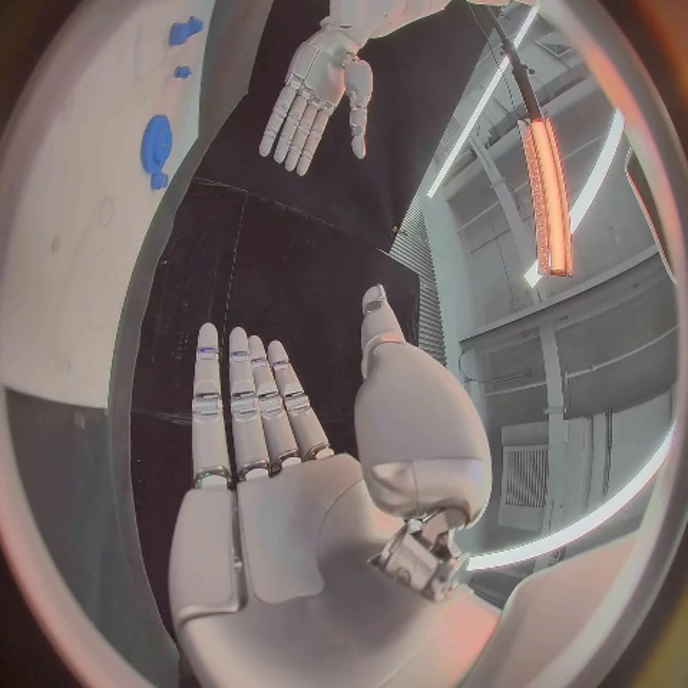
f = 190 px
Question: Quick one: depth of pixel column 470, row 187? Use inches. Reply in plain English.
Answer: Pixel column 470, row 187 is at a depth of 77.9 inches.

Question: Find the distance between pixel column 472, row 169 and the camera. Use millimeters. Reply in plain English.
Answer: Pixel column 472, row 169 appears at a camera distance of 1838 millimeters.

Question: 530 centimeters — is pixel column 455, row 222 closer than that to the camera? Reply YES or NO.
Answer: YES

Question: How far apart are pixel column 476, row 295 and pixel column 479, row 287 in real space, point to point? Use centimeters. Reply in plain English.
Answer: distance from pixel column 476, row 295 to pixel column 479, row 287 is roughly 10.0 centimeters

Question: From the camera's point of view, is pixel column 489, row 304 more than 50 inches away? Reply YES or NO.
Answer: YES

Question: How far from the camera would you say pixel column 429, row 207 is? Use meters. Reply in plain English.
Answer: The distance between the lens and pixel column 429, row 207 is 1.915 meters.

